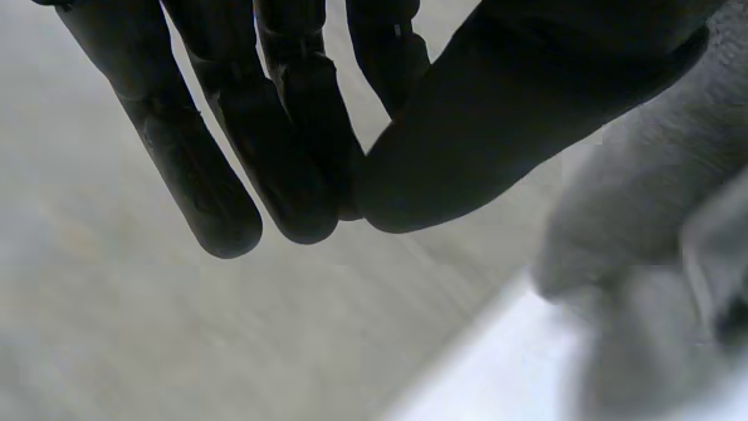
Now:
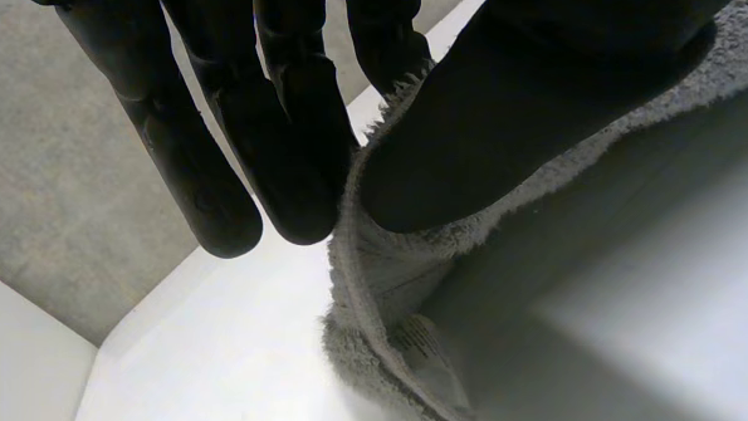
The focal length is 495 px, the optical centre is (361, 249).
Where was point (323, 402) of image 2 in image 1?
out of view
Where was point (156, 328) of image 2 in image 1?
out of view
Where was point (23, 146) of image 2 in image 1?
out of view
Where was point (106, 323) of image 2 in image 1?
out of view
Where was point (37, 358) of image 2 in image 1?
out of view
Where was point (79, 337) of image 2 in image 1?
out of view
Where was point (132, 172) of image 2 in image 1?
out of view
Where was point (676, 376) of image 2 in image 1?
out of view
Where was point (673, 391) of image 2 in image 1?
out of view
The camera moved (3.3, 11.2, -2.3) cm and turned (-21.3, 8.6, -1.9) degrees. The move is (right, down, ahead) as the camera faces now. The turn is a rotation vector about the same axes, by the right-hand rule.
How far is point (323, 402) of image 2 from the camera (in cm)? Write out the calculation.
In image 1: out of view, so can't triangulate
Depth by eye ≈ 25.6 cm
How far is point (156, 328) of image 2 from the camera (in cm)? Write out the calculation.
In image 1: out of view, so can't triangulate
Depth by eye ≈ 55.0 cm
